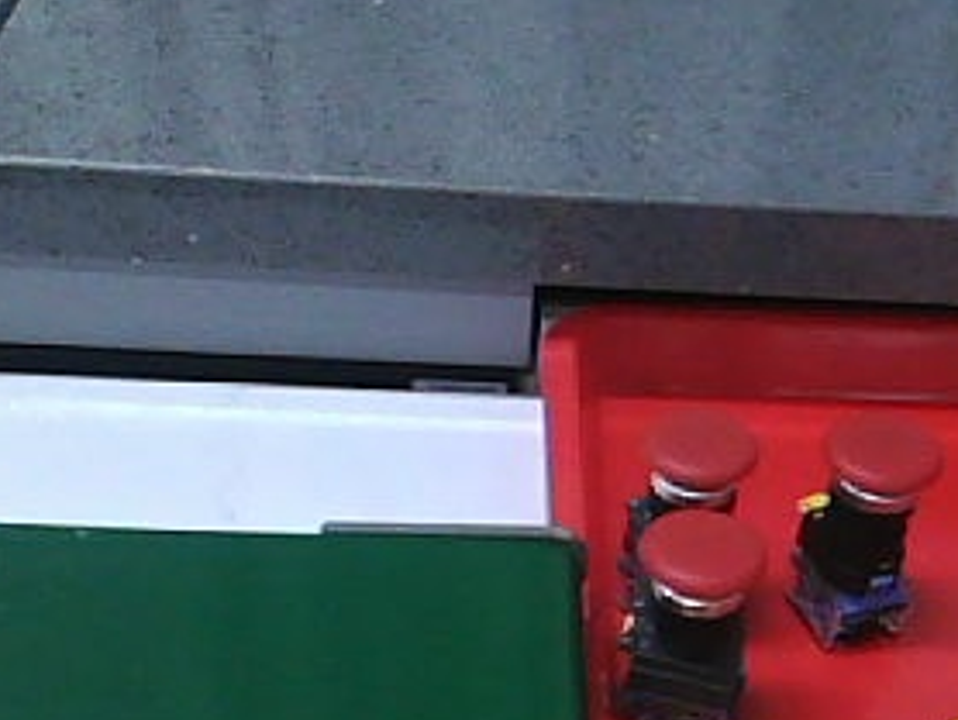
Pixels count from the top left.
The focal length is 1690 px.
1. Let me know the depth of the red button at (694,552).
The red button at (694,552) sits about 496 millimetres away.
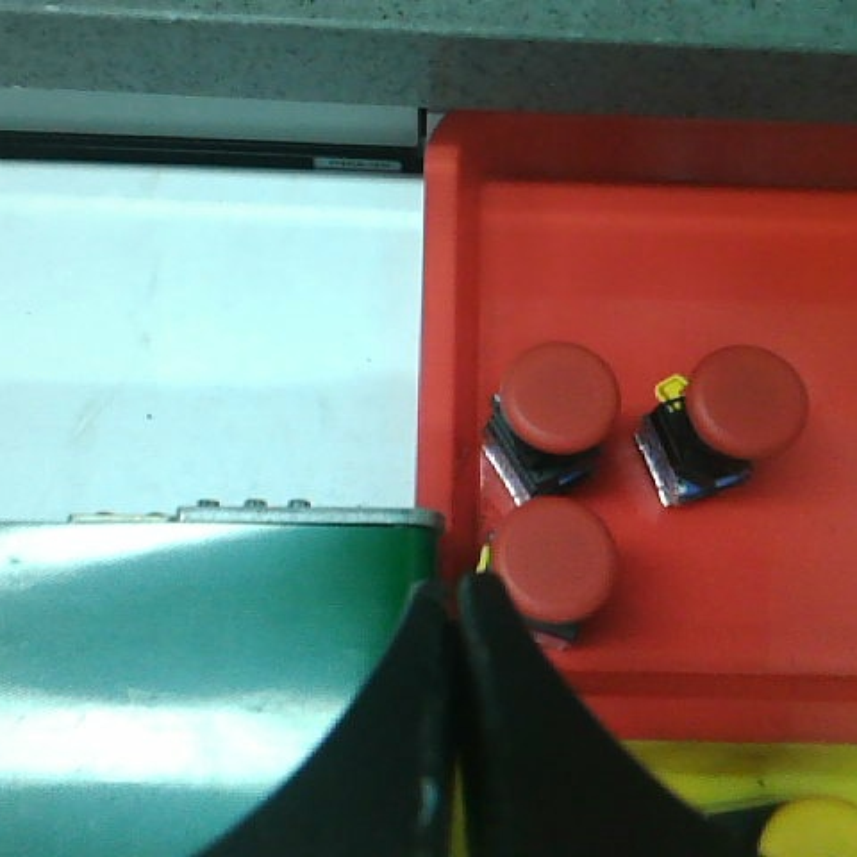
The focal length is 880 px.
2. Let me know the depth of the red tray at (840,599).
The red tray at (840,599) sits about 326 millimetres away.
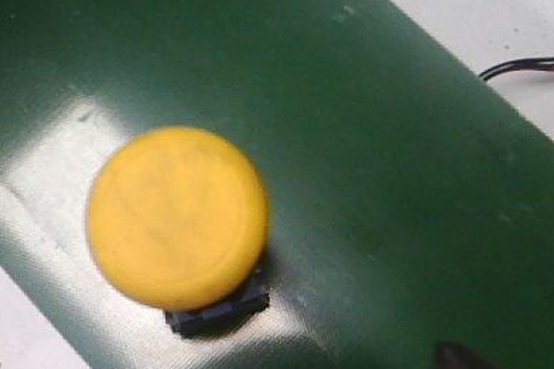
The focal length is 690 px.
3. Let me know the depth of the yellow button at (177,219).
The yellow button at (177,219) sits about 148 millimetres away.
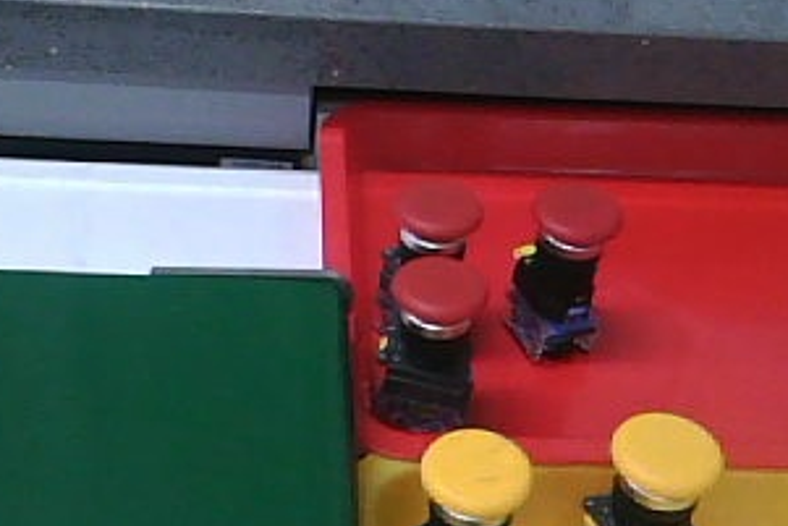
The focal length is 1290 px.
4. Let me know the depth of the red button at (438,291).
The red button at (438,291) sits about 495 millimetres away.
